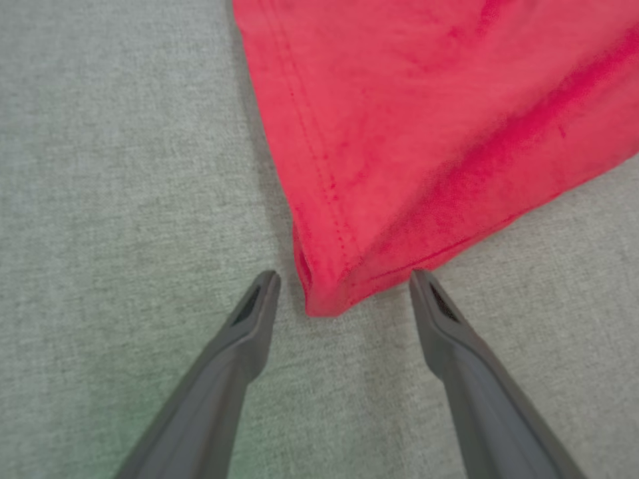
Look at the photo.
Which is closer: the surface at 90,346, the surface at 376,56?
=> the surface at 90,346
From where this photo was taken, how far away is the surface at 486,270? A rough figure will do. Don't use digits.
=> twelve centimetres
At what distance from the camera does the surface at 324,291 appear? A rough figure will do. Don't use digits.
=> ten centimetres
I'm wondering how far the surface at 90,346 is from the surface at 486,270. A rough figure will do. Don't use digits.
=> thirteen centimetres
